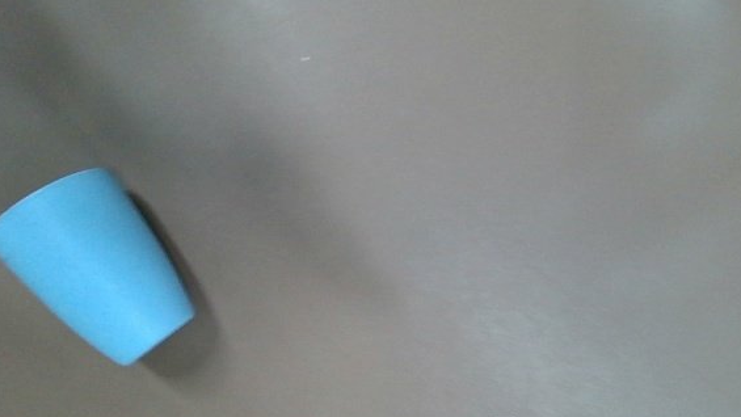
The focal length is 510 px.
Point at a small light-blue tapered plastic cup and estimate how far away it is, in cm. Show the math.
Pixel: (76, 240)
Endpoints: (36, 191), (153, 346)
Size in pixels = √((153 − 36)² + (346 − 191)²) = 194 px
True size ≈ 10.3 cm
Distance = focal length × true size / size in pixels = 510 × 10.3 / 194 = 27.1 cm
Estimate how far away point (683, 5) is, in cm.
33.5
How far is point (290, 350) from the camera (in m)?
0.342
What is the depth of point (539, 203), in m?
0.339
